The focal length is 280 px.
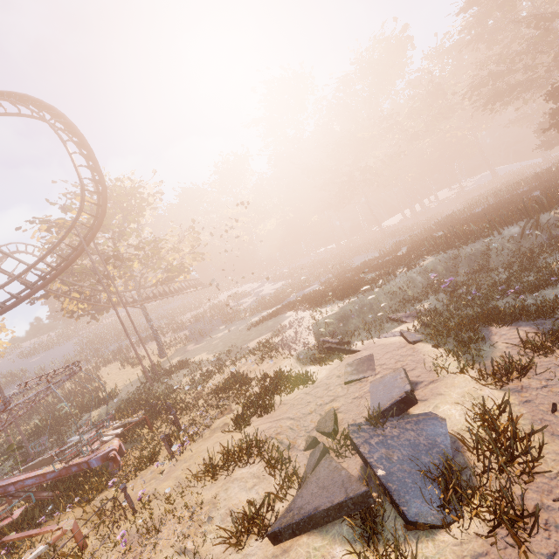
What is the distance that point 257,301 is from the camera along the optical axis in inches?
1629

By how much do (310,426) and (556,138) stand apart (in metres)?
54.9

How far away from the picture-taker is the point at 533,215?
15086mm

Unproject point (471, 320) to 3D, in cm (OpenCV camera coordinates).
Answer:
(571, 121, 832)

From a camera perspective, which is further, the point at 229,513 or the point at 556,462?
the point at 229,513

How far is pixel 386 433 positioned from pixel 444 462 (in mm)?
1475

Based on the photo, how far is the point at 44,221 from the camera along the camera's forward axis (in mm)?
24719

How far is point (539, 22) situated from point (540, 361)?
131 feet

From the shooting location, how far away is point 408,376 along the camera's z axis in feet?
24.9

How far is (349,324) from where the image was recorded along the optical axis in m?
14.2

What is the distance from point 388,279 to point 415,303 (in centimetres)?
351

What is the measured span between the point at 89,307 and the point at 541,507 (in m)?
34.0

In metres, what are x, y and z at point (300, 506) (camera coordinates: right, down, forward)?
(0.36, 3.80, 4.69)

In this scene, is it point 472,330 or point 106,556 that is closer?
point 106,556

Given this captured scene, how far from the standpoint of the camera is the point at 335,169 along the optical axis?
51.1 metres

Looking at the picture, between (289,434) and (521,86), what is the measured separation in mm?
47734

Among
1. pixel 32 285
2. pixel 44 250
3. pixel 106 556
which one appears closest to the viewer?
pixel 106 556

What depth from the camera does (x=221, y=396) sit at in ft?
39.2

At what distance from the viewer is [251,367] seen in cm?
1488

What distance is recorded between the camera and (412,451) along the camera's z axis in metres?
4.96

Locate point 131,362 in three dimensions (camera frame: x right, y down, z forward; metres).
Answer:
(-16.64, 9.27, 31.41)

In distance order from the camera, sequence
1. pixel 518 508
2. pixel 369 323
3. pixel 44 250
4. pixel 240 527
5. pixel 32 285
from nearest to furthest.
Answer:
pixel 518 508 < pixel 240 527 < pixel 369 323 < pixel 32 285 < pixel 44 250

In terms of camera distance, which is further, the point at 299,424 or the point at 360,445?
the point at 299,424
